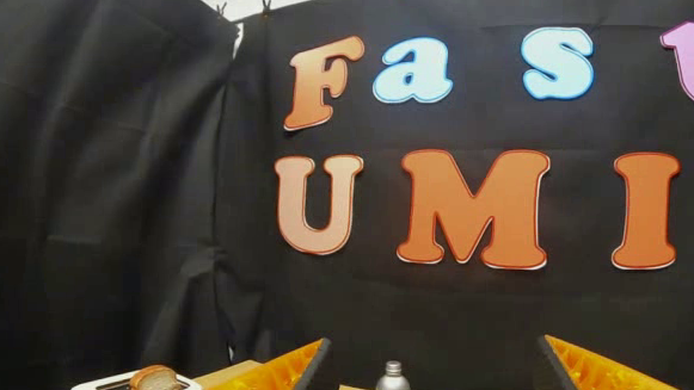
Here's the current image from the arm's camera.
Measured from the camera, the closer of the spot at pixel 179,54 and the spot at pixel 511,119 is the spot at pixel 511,119.
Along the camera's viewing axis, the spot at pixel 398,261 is 39.0 inches out.
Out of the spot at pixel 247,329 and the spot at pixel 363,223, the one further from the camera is the spot at pixel 247,329.
